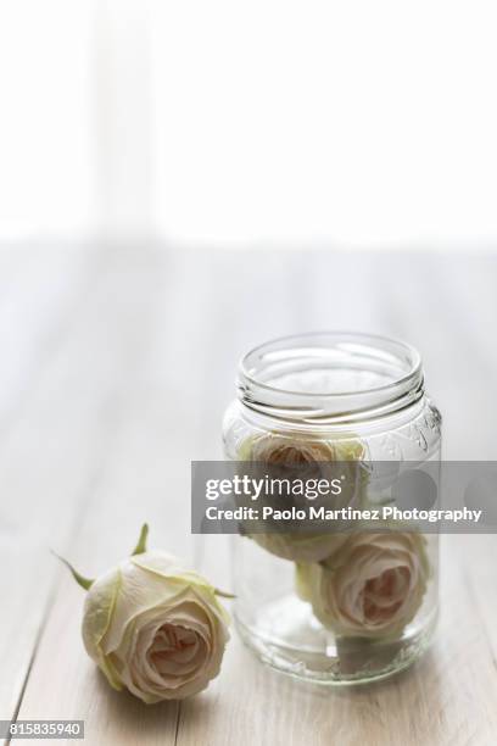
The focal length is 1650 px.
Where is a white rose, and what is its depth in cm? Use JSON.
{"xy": [154, 627], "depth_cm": 53.8}
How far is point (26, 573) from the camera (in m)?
0.646
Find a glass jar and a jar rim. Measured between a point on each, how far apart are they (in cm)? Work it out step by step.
Glass jar: at (333, 574), depth ≈ 55.7 cm
Jar rim: at (331, 358), depth ≈ 62.6 cm
Difference across the image ≈ 7.4 cm
Depth difference = 62.6 - 55.7 = 6.9 cm
Distance = √(difference across the image² + depth difference²) = √(7.4² + 6.9²) = 10.1 cm
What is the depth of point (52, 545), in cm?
66.9
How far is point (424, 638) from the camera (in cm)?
58.7
